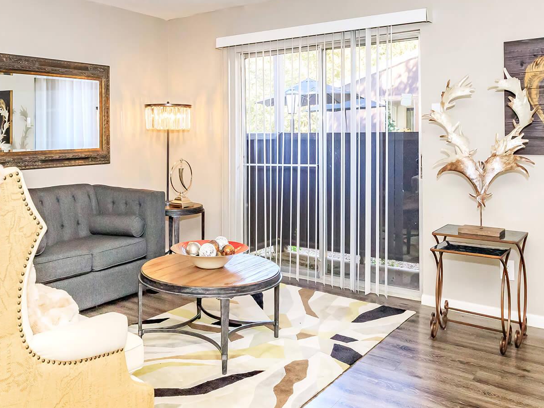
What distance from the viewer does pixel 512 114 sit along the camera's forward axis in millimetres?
4022

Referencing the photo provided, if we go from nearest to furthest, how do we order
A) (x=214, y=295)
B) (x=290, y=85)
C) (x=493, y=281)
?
1. (x=214, y=295)
2. (x=493, y=281)
3. (x=290, y=85)

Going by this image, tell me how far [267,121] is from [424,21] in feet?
5.23

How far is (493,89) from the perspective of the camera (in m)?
4.06

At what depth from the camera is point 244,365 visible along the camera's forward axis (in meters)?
3.24

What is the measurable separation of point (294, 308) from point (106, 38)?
2.95 m

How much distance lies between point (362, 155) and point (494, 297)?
145 centimetres

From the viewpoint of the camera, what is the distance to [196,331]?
373cm

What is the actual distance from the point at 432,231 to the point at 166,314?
82.1 inches

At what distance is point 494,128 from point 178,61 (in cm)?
312

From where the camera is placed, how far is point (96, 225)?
4573 millimetres

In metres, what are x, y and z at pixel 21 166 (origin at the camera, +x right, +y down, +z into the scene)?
(-2.02, -0.30, 4.44)

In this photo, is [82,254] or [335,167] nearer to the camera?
[82,254]

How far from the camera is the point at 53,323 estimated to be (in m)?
1.89

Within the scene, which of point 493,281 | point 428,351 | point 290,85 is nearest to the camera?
point 428,351

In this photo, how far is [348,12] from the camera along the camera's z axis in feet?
15.3

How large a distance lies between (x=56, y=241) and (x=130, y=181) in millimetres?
1260

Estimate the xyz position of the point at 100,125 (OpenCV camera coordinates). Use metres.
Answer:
(-1.56, -0.72, 5.06)

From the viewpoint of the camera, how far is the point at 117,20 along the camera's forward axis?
519cm

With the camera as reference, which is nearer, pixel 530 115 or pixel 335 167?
pixel 530 115

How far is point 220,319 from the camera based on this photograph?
348cm

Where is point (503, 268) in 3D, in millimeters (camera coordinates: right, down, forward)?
(1488, 412, 3831)

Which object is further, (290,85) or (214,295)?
(290,85)
